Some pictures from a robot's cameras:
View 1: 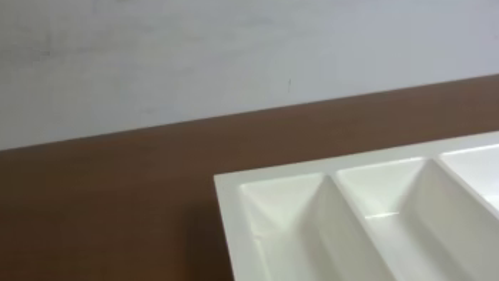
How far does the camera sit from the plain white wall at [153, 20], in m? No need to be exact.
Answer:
0.56 m.
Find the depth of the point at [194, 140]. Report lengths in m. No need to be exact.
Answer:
Roughly 0.57 m from the viewpoint.
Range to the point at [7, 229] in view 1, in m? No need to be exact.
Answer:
0.43 m.
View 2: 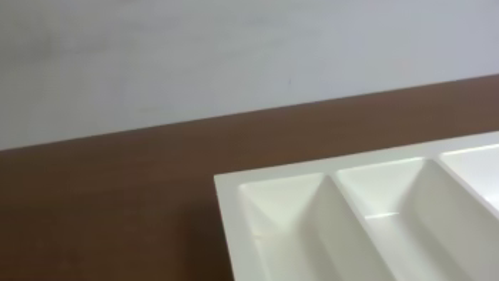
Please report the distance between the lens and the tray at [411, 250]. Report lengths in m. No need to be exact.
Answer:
Estimated at 0.38 m.
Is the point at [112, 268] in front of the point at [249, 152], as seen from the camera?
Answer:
yes
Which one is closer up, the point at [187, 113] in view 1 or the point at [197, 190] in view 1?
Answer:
It's the point at [197, 190] in view 1.
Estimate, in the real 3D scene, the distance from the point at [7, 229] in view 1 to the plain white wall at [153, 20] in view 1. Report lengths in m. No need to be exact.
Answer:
Roughly 0.30 m in a straight line.
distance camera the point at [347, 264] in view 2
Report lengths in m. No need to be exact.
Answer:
It's 0.35 m away.
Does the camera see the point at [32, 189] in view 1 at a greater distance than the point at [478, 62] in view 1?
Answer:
no
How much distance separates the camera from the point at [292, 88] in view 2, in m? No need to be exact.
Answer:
Close to 0.63 m.
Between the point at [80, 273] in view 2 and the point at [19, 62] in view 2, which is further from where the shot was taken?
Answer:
The point at [19, 62] in view 2, I'd say.
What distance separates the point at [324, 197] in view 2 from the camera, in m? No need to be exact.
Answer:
0.39 m from the camera.
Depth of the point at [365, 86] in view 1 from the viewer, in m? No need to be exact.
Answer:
I'd say 0.65 m.
